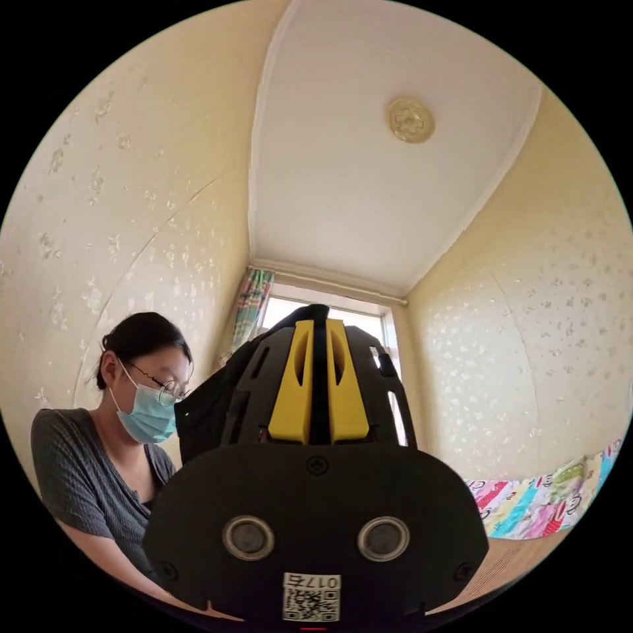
The spot at pixel column 368, row 169 or the spot at pixel column 380, row 242: which one is nearer the camera?
Answer: spot at pixel column 368, row 169
What distance is there between the spot at pixel column 467, row 382 and the spot at pixel column 300, row 268, in feet?
Answer: 8.4
Depth reading at the spot at pixel column 300, row 268, in feet?
Answer: 8.5
Find the depth of the spot at pixel column 364, row 190. (Unit: feet)
Answer: 5.2
Tell me the distance from the viewpoint to the spot at pixel column 359, row 273. (Unit: feet)
Answer: 8.6
